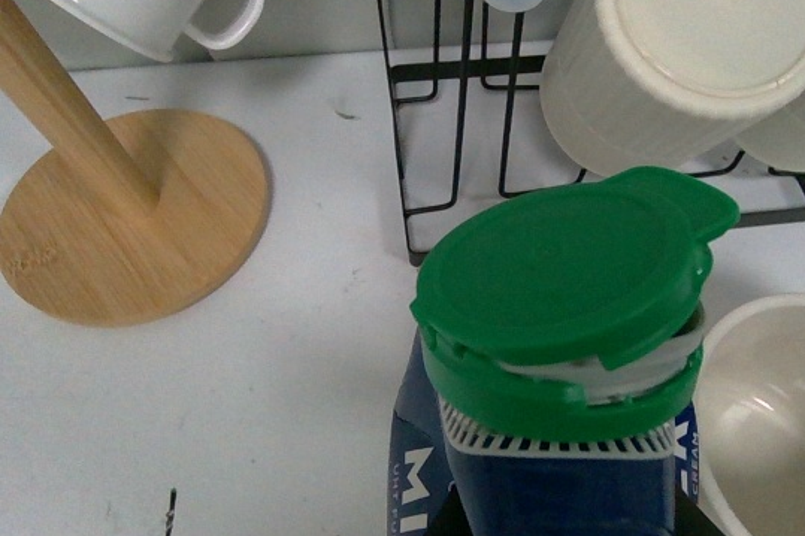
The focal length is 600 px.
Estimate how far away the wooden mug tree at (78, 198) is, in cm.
30.3
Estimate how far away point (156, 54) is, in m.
0.221
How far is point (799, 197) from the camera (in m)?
0.327
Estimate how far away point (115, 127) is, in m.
0.317
